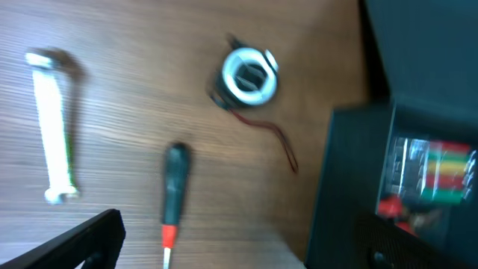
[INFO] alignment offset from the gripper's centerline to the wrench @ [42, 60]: 149 millimeters to the left and 43 millimeters up.
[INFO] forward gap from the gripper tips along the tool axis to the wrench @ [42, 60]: 117 millimeters.
